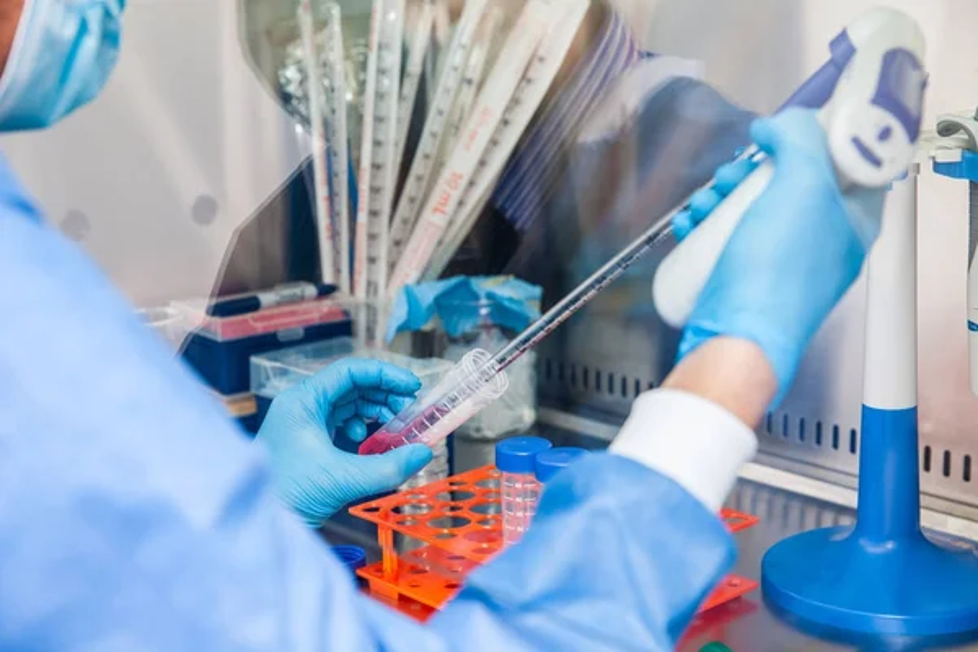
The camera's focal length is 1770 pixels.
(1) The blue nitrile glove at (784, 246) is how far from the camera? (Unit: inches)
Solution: The depth is 35.6 inches.
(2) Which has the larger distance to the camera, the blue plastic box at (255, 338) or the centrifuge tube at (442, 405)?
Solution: I'd go with the blue plastic box.
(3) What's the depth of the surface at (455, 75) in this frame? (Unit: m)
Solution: That's 1.564 metres.
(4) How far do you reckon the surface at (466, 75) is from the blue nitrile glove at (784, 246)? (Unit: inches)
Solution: That's roughly 27.9 inches.
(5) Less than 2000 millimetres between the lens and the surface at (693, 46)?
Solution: yes
